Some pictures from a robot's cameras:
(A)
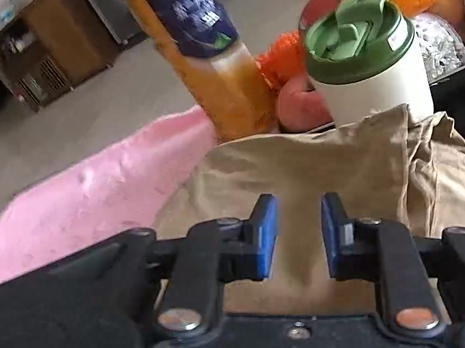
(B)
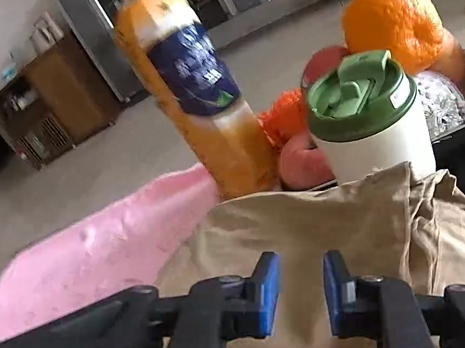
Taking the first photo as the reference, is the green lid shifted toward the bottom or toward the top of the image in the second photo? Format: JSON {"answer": "toward the bottom"}
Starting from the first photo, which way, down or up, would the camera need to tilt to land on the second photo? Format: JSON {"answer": "up"}
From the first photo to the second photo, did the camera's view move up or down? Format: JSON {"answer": "up"}
